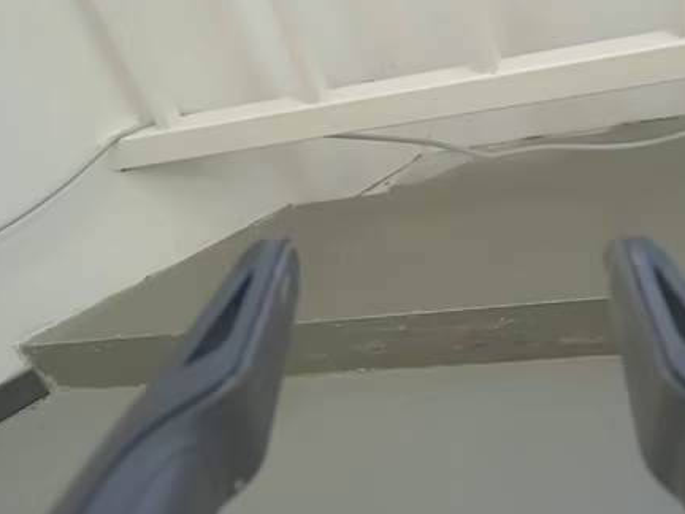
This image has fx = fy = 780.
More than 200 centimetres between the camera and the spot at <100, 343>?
no
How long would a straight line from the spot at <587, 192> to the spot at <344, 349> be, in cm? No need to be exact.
33 centimetres
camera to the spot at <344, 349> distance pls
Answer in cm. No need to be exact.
85 centimetres
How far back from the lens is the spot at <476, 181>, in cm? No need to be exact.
97 centimetres
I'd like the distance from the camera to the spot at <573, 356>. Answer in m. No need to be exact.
0.77 metres
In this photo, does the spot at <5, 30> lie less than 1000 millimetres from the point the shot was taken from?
yes
